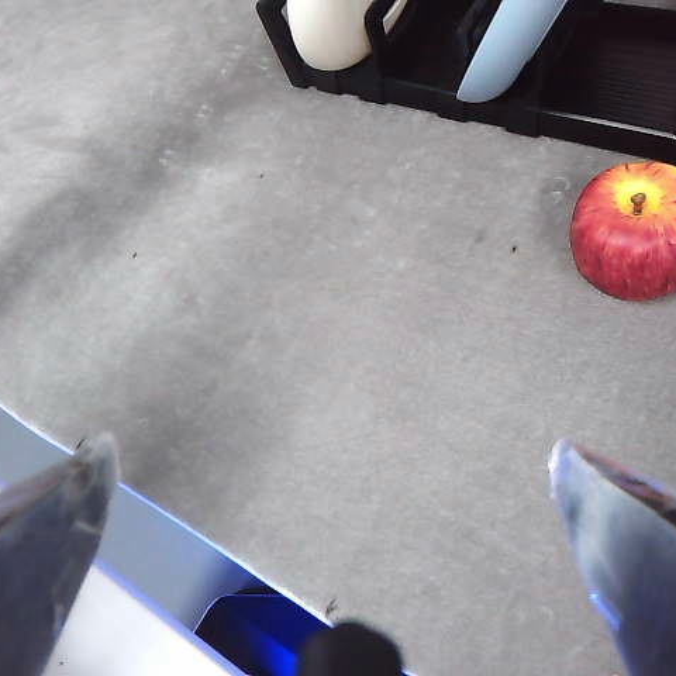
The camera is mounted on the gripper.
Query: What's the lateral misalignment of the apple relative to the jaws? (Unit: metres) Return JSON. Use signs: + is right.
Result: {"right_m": 0.158}
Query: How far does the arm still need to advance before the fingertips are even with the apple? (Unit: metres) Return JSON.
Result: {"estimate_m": 0.214}
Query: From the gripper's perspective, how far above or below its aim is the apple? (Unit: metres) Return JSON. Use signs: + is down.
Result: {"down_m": -0.010}
